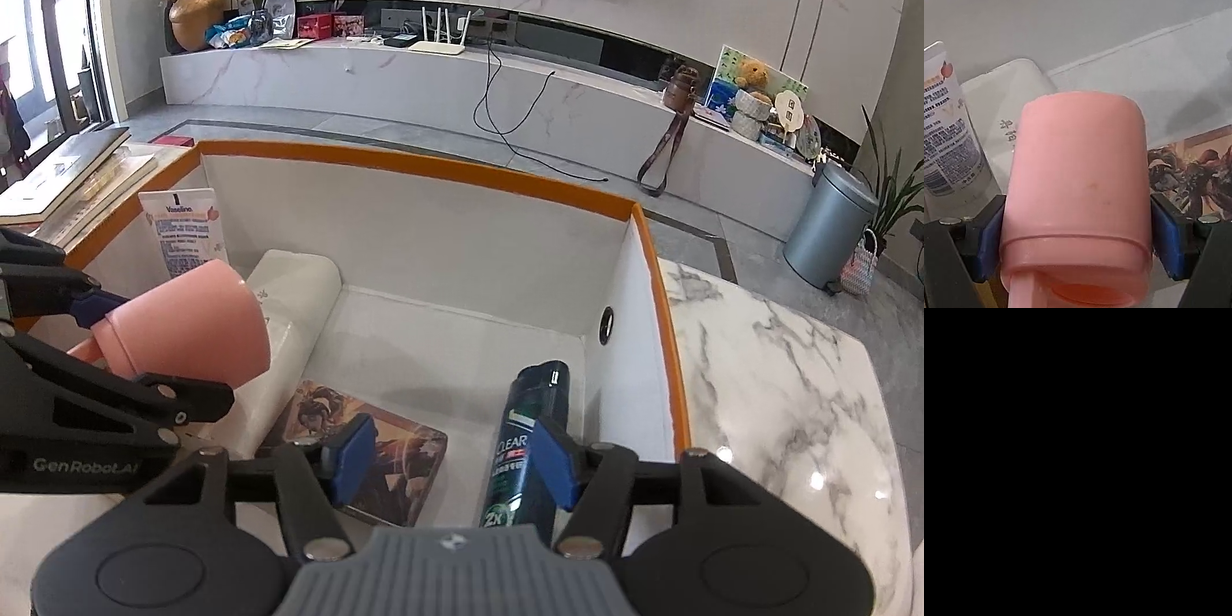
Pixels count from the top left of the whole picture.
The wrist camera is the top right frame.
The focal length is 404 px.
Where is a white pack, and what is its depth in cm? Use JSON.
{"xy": [1011, 94], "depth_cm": 25.2}
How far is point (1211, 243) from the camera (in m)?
0.090
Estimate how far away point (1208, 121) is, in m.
0.261
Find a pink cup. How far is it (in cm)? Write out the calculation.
Pixel: (1079, 175)
Opposite edges: (1006, 203), (1149, 199)
Span in the image = √((1149 − 1006)² + (203 − 199)²) = 143 px
Real span ≈ 4.6 cm
Distance from the camera = focal length × real span ÷ span in the image = 404 × 4.6 ÷ 143 = 13.0 cm
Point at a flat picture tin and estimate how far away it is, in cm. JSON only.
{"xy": [1221, 175], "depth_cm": 21.3}
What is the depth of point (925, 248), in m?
0.086
